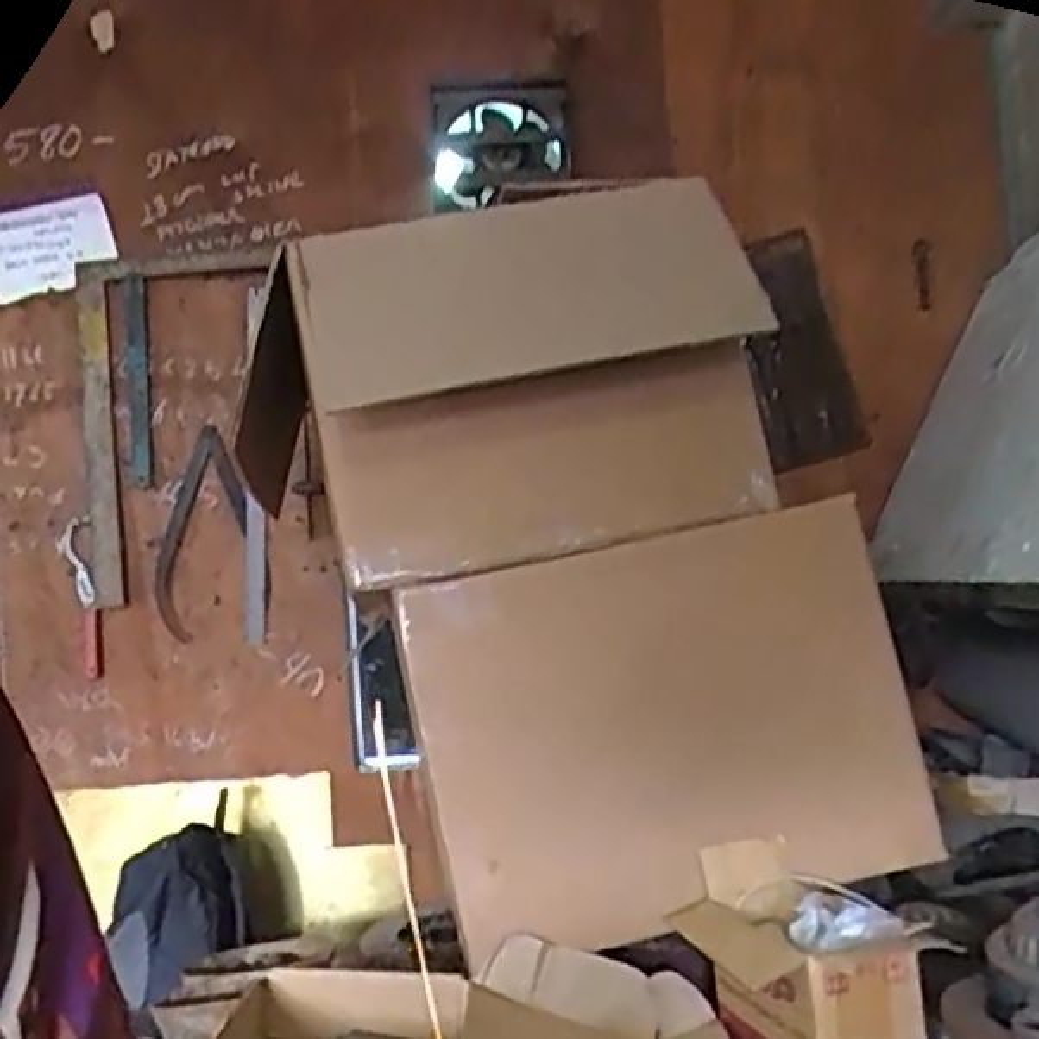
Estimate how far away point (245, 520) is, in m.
1.831
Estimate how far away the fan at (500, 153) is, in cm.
182.4
